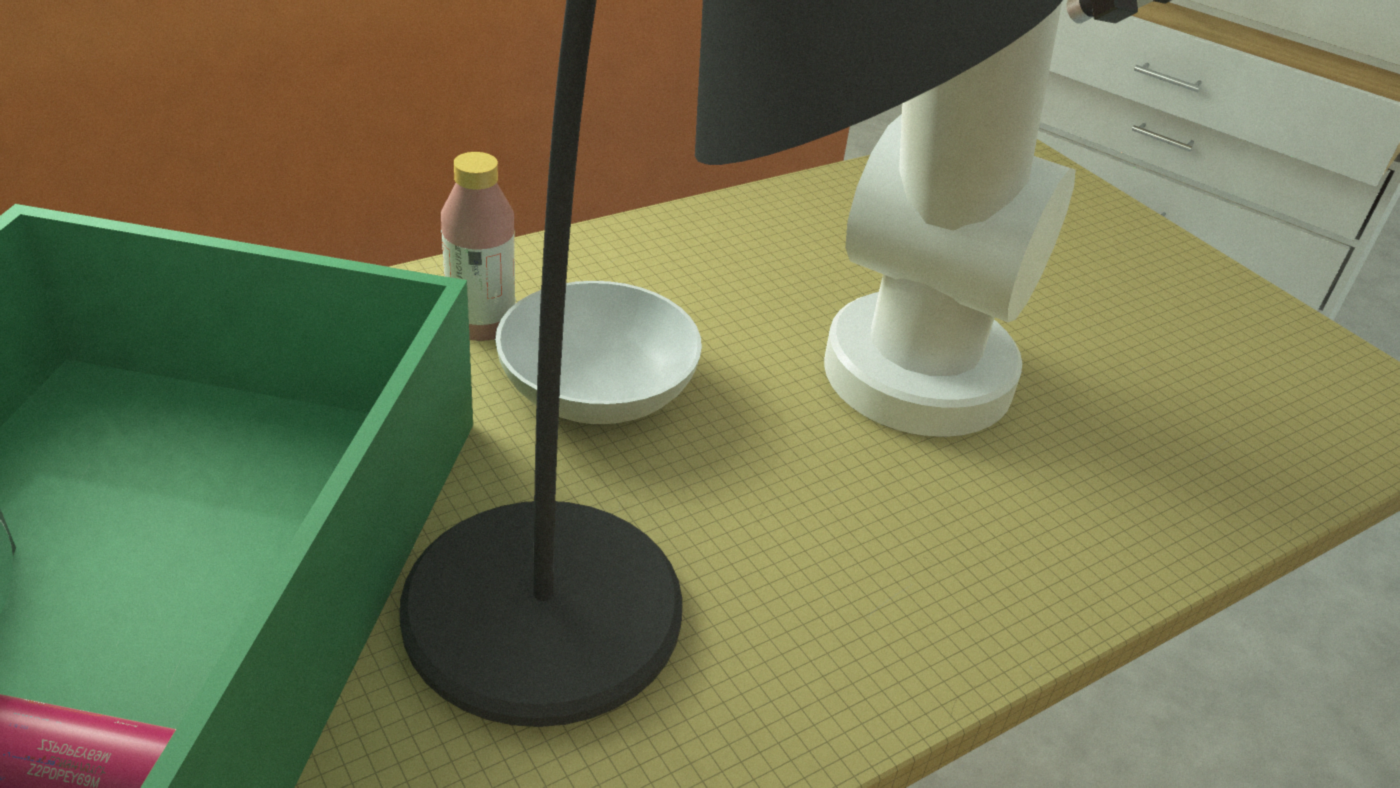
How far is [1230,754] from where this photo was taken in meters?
1.604

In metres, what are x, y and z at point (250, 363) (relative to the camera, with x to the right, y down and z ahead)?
(-0.304, -0.021, 0.791)

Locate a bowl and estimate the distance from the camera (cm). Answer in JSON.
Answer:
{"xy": [605, 351], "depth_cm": 87.5}

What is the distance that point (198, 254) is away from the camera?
0.740 meters

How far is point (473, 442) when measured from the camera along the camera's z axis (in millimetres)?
792

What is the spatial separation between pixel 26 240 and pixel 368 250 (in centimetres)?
49.4

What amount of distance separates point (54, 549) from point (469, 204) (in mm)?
338

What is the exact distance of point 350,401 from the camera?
79.7 centimetres

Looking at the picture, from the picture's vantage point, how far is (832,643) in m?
0.685

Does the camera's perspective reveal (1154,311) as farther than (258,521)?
Yes

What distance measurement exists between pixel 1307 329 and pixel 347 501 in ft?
2.663

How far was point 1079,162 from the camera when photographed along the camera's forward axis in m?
2.349

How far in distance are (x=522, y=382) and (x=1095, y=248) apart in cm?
57.6

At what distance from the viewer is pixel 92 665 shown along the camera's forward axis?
2.050ft

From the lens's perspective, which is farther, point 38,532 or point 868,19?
point 38,532

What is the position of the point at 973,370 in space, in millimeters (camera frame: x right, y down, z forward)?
(198, -17, 847)

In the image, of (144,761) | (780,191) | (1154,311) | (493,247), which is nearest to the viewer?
(144,761)

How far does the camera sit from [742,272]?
98.5 cm
